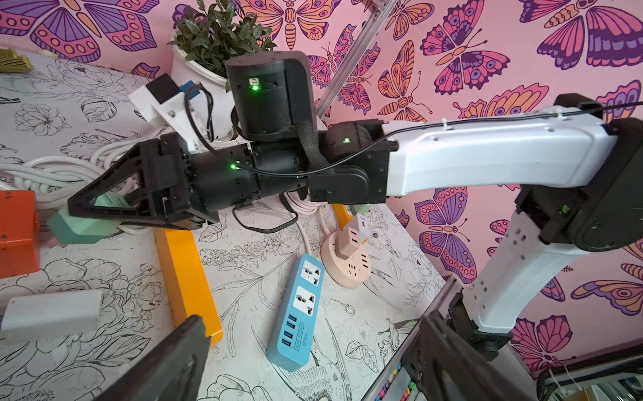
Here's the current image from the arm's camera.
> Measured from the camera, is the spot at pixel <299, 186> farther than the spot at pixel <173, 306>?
nope
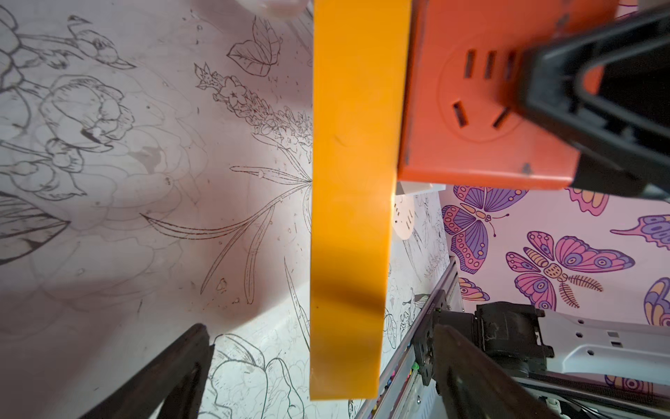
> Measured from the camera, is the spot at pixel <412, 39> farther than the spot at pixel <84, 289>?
nope
